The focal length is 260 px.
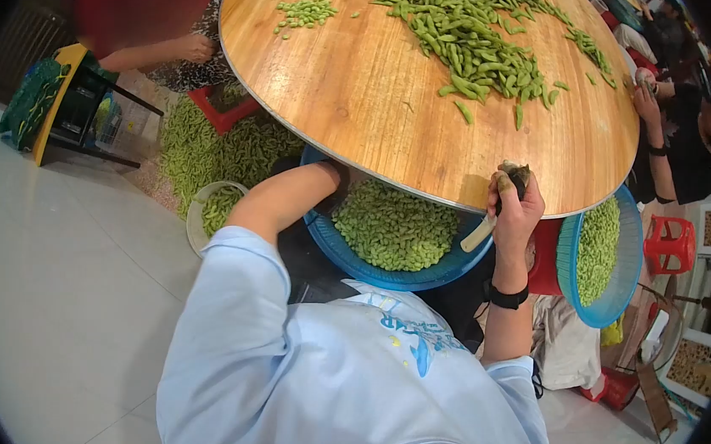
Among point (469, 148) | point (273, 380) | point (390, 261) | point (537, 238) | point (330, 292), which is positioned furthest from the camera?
point (537, 238)

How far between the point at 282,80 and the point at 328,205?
22.4 centimetres

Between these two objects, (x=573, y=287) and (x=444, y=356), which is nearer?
(x=444, y=356)

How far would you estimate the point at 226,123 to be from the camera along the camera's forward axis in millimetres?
1031

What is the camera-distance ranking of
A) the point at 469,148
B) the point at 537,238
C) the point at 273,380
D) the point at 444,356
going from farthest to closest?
the point at 537,238
the point at 469,148
the point at 444,356
the point at 273,380

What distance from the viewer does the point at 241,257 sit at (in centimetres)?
22.0

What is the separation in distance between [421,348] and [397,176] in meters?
0.221

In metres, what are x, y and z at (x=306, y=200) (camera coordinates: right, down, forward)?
(-0.067, -0.029, 0.349)

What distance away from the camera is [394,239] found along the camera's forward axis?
0.526m

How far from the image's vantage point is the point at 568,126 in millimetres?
335

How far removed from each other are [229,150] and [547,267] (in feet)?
4.314

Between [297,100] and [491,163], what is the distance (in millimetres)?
304

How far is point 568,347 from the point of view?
0.836 m

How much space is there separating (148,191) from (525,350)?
5.712ft

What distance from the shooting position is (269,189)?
1.020ft

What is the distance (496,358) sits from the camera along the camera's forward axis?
328mm

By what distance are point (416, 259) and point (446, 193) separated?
8.59 inches

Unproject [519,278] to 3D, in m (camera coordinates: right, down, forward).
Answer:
(0.226, 0.076, 0.301)

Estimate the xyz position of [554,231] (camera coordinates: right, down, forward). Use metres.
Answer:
(0.602, 0.026, 0.618)

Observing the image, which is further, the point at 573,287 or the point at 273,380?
the point at 573,287

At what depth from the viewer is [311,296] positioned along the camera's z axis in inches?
15.37

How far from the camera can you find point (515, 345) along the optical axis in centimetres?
31.1

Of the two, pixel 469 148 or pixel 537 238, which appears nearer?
pixel 469 148
